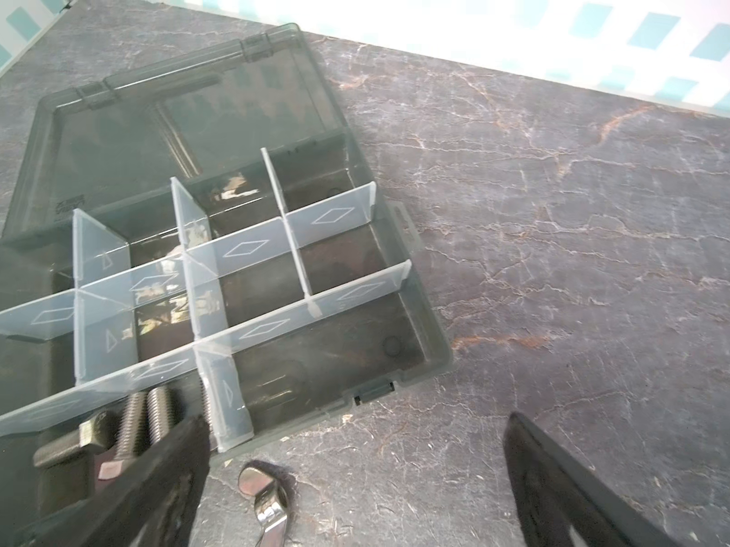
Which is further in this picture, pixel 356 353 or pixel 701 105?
pixel 701 105

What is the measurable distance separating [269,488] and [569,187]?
341 millimetres

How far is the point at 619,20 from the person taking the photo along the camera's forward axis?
12.28 inches

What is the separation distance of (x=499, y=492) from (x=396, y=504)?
0.229ft

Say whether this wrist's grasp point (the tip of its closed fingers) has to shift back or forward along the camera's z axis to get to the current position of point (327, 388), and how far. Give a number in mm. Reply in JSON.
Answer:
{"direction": "forward", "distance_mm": 137}

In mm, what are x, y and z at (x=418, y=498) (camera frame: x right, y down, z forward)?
(35, 141, 212)

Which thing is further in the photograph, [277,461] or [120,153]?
[120,153]

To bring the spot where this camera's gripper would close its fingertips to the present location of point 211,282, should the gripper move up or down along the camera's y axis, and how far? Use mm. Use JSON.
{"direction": "up", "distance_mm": 40}

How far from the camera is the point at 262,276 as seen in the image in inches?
10.28

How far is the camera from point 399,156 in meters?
0.307

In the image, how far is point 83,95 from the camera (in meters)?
0.332

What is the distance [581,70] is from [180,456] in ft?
1.615

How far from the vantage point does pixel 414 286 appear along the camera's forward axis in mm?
231

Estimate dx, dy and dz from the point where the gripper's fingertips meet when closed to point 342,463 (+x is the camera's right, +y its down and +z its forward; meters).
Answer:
(-0.012, 0.077, 0.122)

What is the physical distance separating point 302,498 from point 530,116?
1.263 ft

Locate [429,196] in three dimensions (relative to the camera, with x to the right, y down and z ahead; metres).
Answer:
(0.061, -0.069, 0.290)

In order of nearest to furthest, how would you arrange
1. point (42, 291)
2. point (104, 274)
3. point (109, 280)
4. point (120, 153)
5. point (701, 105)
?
1. point (109, 280)
2. point (104, 274)
3. point (42, 291)
4. point (120, 153)
5. point (701, 105)

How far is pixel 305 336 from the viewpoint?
0.245m

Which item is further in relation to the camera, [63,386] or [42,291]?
[42,291]

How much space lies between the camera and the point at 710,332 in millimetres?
248

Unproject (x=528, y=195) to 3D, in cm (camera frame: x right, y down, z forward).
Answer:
(15.3, -6.9, 29.0)

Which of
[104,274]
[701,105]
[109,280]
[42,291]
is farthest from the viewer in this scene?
[701,105]

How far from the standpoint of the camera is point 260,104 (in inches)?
12.99

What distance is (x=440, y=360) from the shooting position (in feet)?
0.767

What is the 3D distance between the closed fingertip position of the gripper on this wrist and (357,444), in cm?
14.3

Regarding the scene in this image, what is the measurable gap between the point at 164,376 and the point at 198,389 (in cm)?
2.6

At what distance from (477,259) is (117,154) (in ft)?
1.236
